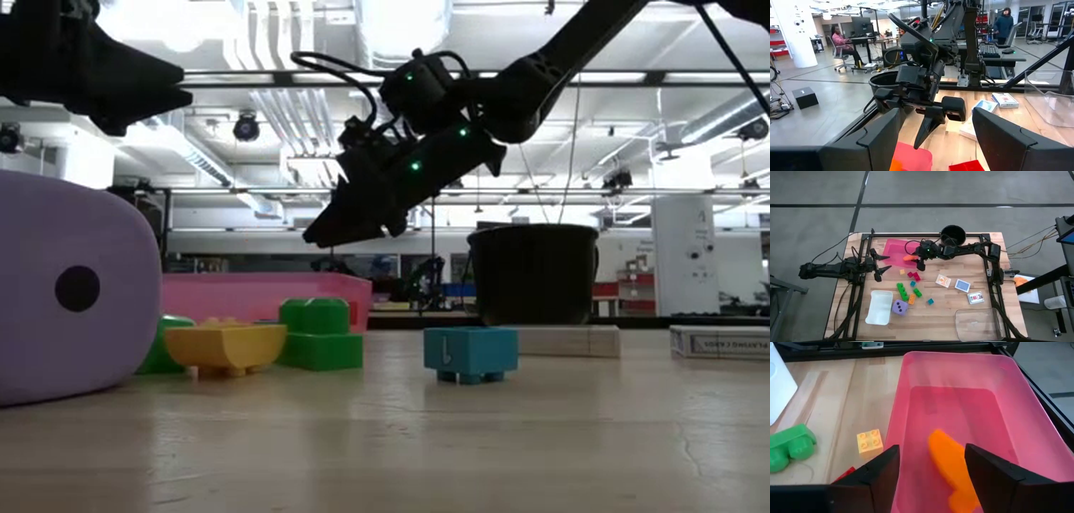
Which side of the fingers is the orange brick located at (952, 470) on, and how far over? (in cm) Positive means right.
2.5

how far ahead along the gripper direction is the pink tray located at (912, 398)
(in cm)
19.2

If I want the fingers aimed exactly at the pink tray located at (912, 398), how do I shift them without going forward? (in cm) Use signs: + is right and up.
(-2.8, 0.2)

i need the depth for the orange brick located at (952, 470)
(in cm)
17.4

